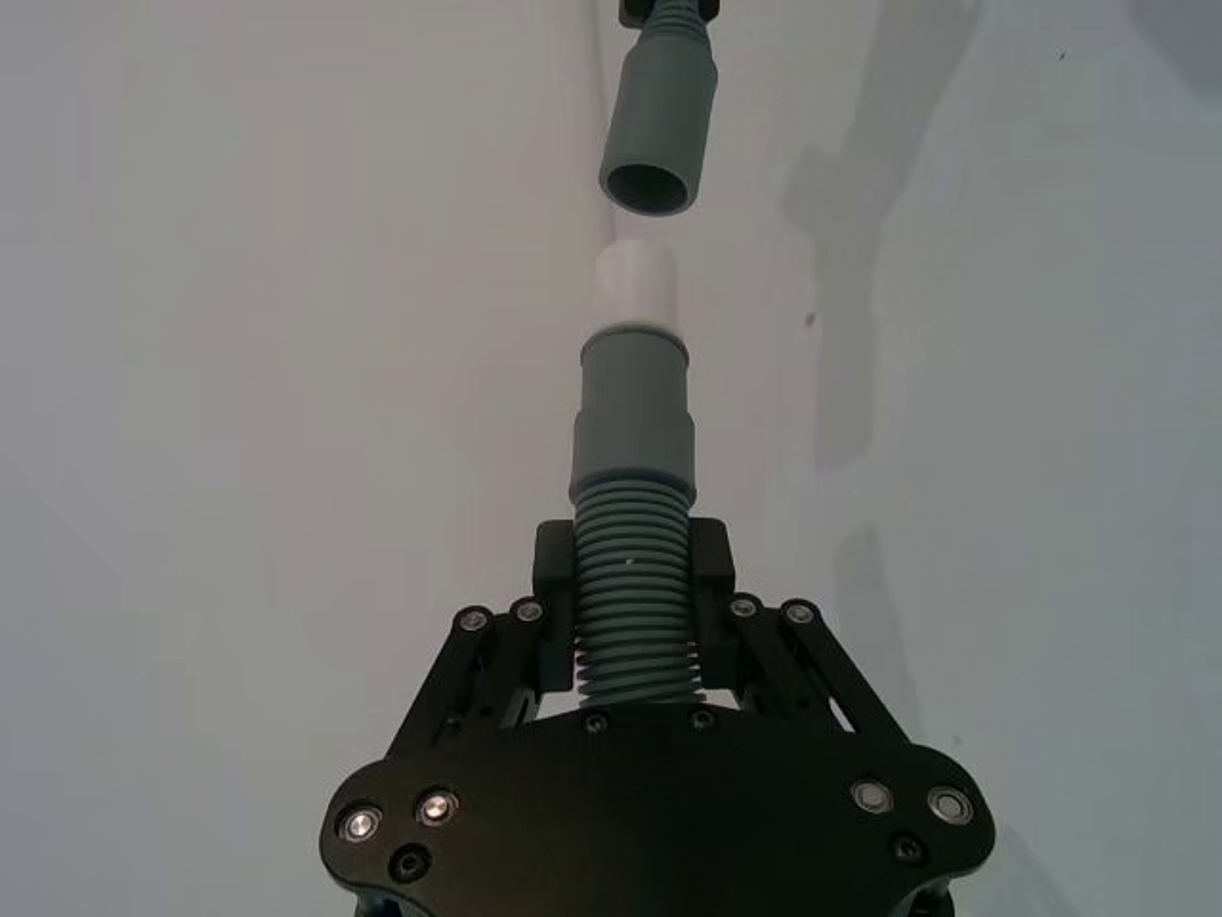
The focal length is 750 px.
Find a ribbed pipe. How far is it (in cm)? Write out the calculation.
Position in the image: (634, 602)
Edge pixels: (580, 593), (688, 588)
Size in the image = sqrt((688 - 580)**2 + (593 - 588)**2) = 108 px
True size ~ 2.2 cm
Depth = focal length * true size / size in the image = 750 * 2.2 / 108 = 15.3 cm
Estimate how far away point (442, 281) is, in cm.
37.4
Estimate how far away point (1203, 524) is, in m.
0.142
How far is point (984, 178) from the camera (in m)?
0.208
